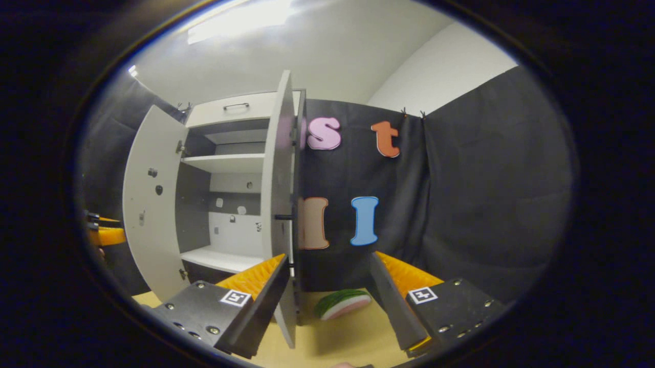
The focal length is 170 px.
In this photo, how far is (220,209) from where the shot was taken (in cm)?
72.9

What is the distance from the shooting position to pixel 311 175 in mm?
857

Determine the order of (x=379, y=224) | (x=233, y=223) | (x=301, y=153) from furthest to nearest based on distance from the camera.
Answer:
(x=379, y=224) > (x=233, y=223) > (x=301, y=153)

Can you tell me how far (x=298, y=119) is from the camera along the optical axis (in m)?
0.516

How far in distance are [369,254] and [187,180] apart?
104.4 centimetres

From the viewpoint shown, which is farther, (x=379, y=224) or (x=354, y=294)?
(x=379, y=224)

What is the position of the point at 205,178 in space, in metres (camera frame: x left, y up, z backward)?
(0.636, 0.057, -0.674)

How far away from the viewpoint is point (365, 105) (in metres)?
0.989

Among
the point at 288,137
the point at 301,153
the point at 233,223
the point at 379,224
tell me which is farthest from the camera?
the point at 379,224

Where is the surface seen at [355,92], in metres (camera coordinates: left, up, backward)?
(-0.426, 1.667, -2.094)

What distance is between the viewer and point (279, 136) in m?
0.278

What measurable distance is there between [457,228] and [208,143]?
147.3cm

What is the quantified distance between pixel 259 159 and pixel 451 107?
1.217m

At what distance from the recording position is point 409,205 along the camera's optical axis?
0.923 meters

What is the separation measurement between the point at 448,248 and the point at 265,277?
1062 mm

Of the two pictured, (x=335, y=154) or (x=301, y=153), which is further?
(x=335, y=154)

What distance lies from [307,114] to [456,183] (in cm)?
102.1

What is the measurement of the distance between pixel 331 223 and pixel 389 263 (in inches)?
29.48

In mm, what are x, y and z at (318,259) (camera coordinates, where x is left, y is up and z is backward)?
(53, -451, -821)

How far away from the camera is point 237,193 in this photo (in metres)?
0.756

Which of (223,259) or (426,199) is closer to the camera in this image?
(223,259)

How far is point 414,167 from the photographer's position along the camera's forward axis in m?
0.971

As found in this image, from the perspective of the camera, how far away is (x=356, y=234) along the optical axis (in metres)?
0.876
